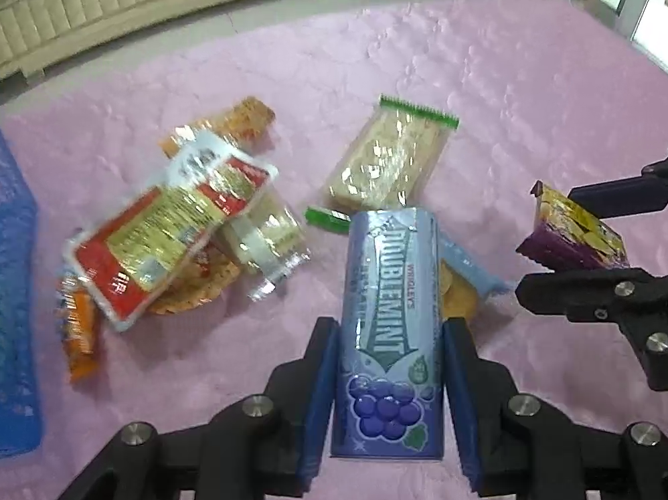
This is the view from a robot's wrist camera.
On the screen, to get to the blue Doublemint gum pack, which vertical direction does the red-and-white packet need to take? down
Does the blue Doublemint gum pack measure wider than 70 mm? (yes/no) no
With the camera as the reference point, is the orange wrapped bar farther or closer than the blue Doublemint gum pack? farther
